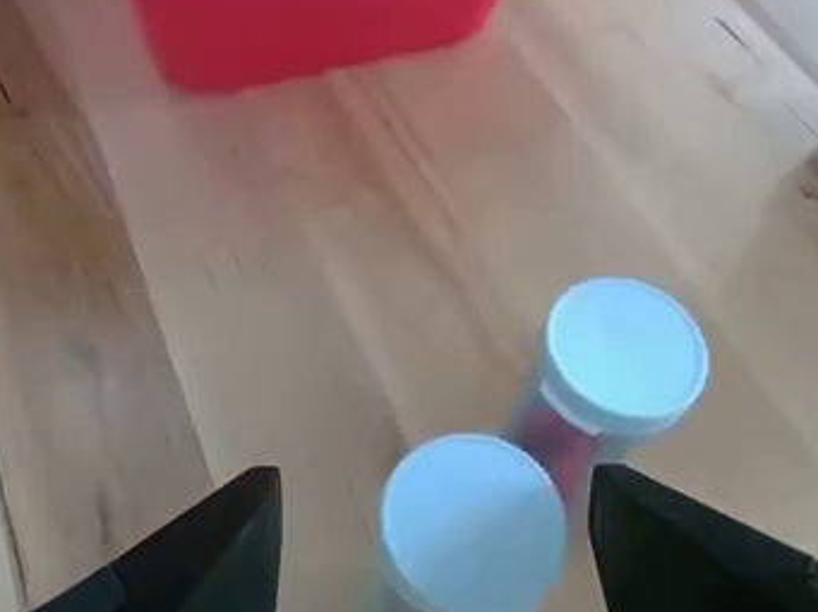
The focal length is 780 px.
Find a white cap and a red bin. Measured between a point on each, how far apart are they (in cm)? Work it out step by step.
White cap: at (471, 514), depth ~ 10.7 cm
Red bin: at (269, 3), depth ~ 20.7 cm
Offset across the image ~ 12.4 cm
Depth offset = 20.7 - 10.7 = 10.0 cm
Distance = sqrt(offset across the image**2 + depth offset**2) = sqrt(12.4**2 + 10.0**2) = 15.9 cm
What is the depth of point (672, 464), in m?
0.180
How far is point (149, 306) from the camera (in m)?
0.191
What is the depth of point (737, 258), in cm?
21.3
